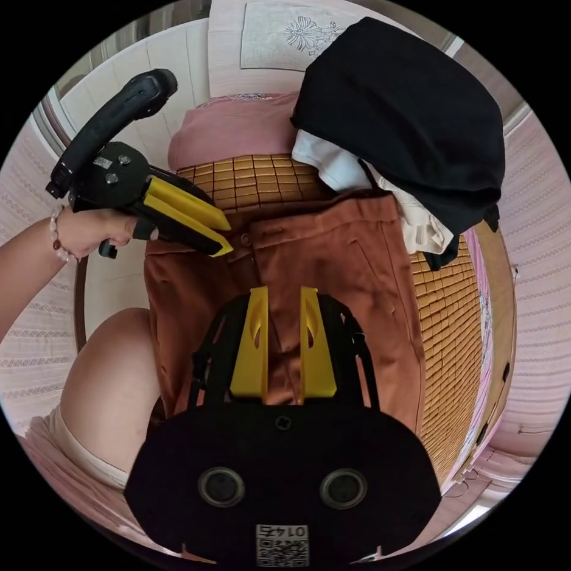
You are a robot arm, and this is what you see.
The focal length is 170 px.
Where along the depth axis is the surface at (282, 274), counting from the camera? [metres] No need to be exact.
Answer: About 0.17 m from the camera.
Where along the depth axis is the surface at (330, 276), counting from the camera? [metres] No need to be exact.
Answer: About 0.18 m from the camera.
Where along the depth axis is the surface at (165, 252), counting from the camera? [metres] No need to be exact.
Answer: About 0.16 m from the camera.
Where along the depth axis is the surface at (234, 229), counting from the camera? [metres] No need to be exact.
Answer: About 0.18 m from the camera.
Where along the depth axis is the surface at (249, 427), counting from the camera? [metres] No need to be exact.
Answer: About 0.04 m from the camera.
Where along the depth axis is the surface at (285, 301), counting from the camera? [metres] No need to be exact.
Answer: About 0.17 m from the camera.
